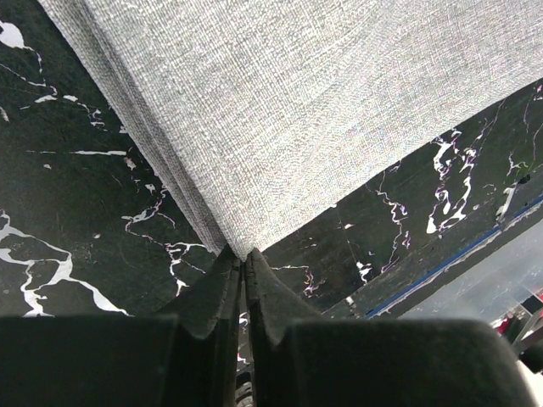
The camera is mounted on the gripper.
Given the spot at pixel (204, 97) and the spot at pixel (457, 200), the farther one from the lens is the spot at pixel (457, 200).
Given the spot at pixel (105, 287) and the spot at pixel (143, 339), the farther one from the lens is the spot at pixel (105, 287).
Given the spot at pixel (375, 264) and the spot at pixel (399, 50), the farther one from the lens is the spot at pixel (375, 264).
The distance separating the spot at pixel (375, 264) and the spot at pixel (399, 50) is roughly 18 cm.
The straight-line distance between the spot at pixel (457, 200) and the spot at pixel (204, 97) is 24 cm.
Taking depth into account, the spot at pixel (105, 287) and the spot at pixel (520, 134) are 29 cm apart.
